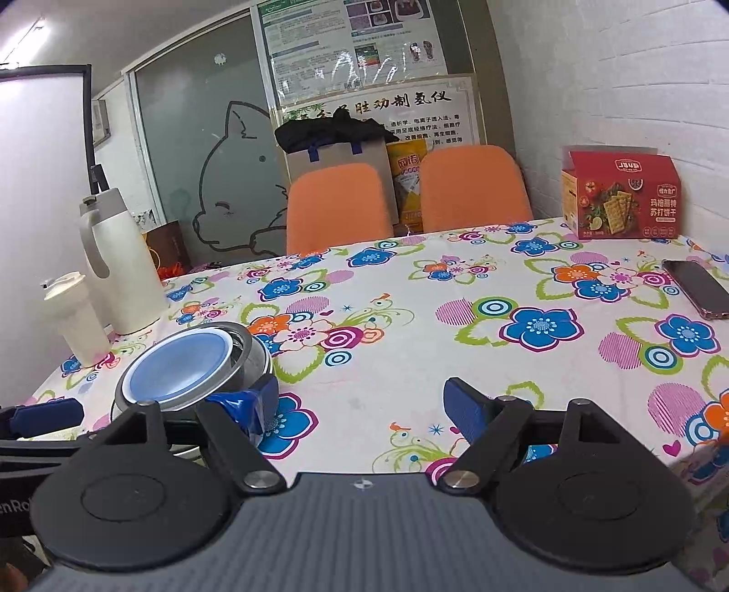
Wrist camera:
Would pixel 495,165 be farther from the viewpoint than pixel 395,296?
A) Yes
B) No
A
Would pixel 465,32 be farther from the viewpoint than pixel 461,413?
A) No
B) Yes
B
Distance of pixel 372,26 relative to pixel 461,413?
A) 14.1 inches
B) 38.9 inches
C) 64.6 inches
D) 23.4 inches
C
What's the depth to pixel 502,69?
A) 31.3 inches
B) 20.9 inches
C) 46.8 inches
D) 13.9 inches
C
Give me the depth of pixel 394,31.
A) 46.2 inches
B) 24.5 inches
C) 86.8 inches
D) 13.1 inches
A
